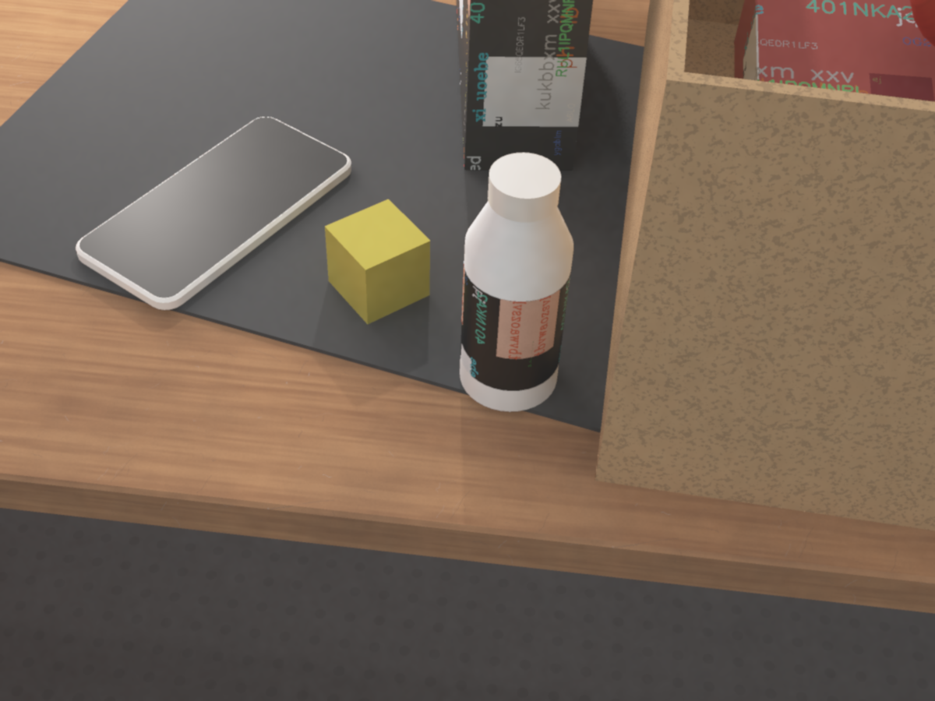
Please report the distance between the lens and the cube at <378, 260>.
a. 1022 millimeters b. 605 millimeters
b
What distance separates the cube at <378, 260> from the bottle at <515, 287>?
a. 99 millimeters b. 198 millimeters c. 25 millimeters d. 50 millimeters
a
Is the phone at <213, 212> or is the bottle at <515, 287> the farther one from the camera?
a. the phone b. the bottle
a
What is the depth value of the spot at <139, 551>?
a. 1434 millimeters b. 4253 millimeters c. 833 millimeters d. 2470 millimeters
a
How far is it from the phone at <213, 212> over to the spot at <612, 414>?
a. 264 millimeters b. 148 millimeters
a
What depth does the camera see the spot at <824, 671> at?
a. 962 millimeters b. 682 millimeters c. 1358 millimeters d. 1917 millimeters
c
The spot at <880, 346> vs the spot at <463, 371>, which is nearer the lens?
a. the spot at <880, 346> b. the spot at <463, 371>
a
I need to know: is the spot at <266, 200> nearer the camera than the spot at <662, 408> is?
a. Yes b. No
b
